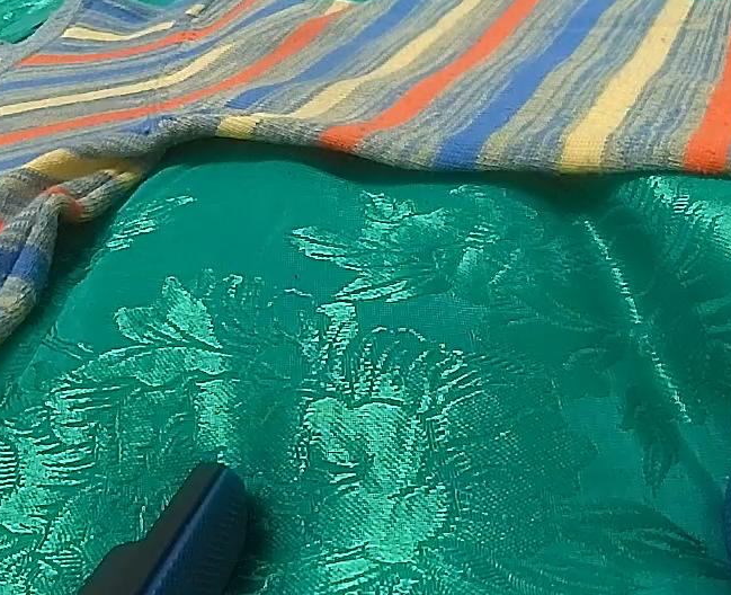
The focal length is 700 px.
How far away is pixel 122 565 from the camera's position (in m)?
0.08

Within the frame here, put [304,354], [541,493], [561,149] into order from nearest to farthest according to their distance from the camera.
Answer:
[541,493], [304,354], [561,149]

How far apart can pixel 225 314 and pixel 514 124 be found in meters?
0.09

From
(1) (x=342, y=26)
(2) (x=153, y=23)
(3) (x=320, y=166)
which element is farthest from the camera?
(2) (x=153, y=23)

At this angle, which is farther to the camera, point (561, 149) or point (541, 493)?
point (561, 149)

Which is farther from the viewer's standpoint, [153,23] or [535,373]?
[153,23]

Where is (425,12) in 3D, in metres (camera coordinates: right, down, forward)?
(0.020, -0.107, 0.246)

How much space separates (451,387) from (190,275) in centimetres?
7.0

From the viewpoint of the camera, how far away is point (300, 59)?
240mm

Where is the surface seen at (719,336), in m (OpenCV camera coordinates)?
(0.062, 0.007, 0.111)

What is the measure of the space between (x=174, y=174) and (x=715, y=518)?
16.5 centimetres

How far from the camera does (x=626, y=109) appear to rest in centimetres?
16.3

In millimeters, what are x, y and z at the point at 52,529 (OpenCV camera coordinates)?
(-56, 39, 107)

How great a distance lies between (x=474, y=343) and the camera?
125 mm

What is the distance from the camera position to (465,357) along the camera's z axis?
0.401 feet

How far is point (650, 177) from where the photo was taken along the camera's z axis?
146 millimetres

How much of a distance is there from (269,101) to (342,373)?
0.11 metres

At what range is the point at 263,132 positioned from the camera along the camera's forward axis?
189 millimetres

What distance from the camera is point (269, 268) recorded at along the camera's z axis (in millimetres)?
153

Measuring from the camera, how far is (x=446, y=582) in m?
0.09

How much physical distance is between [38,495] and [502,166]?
124 millimetres

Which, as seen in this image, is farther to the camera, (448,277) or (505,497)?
(448,277)

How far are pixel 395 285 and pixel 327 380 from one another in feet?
0.09
